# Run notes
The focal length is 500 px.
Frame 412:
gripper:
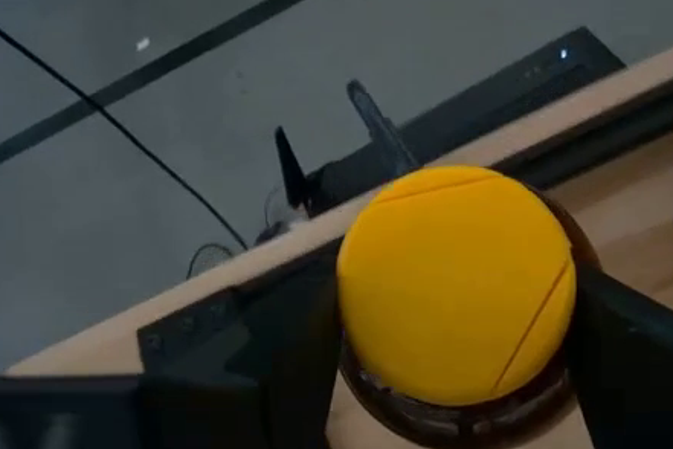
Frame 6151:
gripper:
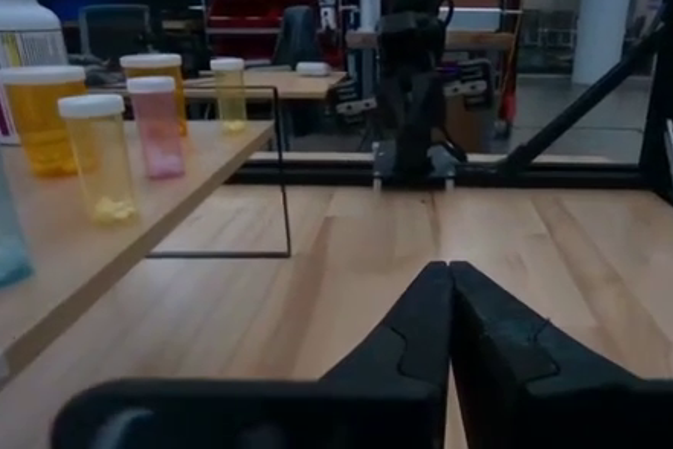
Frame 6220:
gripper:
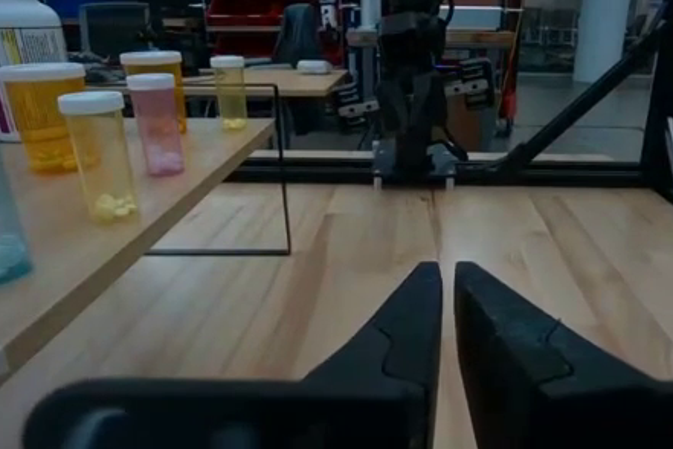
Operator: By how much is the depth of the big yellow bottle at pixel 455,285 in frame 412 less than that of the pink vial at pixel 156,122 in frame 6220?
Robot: 21.7 centimeters.
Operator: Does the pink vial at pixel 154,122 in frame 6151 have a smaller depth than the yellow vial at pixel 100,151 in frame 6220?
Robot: Nope.
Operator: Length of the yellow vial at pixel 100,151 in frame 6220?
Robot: 6.5 centimeters.
